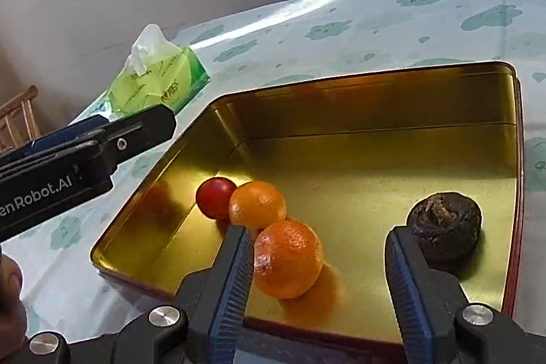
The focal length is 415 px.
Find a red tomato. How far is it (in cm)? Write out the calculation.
Position in the image: (215, 197)
Edges: (208, 217), (220, 177)
Size in the image = √((220 - 208)² + (217 - 177)²) = 42 px
Physical size ≈ 2.9 cm
Distance from the camera = focal length · physical size / size in the image = 415 · 2.9 / 42 = 28.7 cm
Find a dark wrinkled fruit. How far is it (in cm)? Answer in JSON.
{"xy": [445, 227], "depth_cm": 18.4}
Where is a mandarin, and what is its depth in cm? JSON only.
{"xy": [289, 258], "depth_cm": 19.7}
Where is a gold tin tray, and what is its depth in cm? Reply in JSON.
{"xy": [373, 105], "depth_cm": 28.7}
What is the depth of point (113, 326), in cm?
23.4
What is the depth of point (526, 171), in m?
0.22
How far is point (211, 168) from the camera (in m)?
0.33
